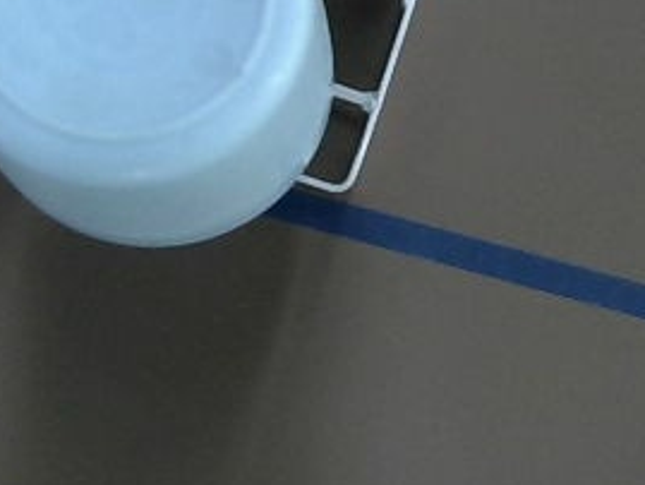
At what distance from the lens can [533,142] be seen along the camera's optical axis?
31.2 centimetres

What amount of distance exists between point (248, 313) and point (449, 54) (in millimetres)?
94

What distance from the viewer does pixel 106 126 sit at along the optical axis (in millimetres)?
162

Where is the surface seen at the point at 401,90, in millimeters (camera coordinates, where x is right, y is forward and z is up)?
(23, 314, 43)

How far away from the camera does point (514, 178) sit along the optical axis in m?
0.313

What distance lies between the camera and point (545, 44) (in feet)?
1.019

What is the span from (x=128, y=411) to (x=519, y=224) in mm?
123

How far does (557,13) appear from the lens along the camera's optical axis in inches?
12.20

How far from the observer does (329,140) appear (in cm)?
31.4

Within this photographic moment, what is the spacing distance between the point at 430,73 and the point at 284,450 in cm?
11.5

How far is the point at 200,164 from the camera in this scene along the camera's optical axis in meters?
0.165

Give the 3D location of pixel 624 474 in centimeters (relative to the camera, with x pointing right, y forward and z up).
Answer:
(8.7, 32.0, -6.6)

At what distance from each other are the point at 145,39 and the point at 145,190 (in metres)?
0.023

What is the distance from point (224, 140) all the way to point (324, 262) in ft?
0.517

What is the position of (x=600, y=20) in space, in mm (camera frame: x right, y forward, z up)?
(80, 309, 63)

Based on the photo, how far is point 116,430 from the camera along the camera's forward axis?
12.91 inches

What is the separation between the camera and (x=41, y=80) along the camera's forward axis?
6.36 inches

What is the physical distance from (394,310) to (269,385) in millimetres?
41
